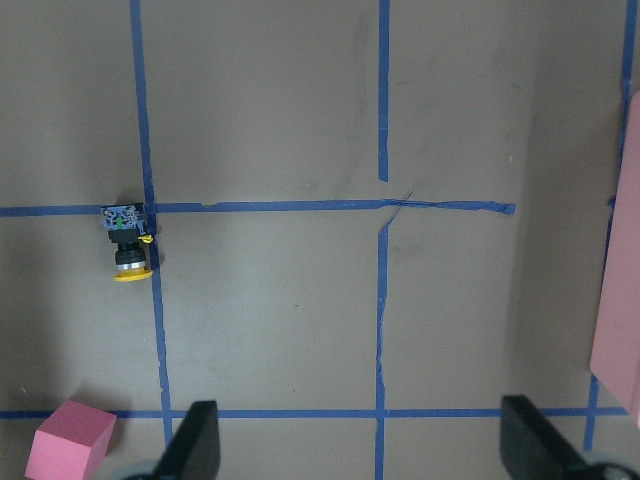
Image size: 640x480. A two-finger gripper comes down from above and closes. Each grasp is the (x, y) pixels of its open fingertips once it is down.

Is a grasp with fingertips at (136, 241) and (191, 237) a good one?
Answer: No

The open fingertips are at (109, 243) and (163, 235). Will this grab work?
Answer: Yes

